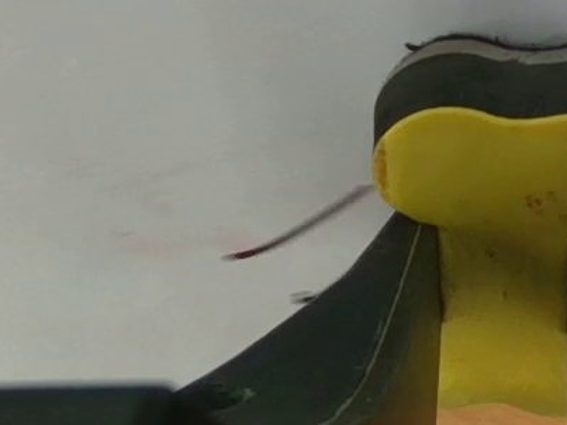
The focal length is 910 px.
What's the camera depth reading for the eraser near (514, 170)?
About 11.9 centimetres.
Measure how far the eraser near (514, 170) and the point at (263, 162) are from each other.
Somewhere around 4.7 centimetres.
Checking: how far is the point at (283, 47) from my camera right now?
I'd say 13.5 centimetres.
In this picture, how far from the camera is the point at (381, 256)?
That's 11.9 centimetres.
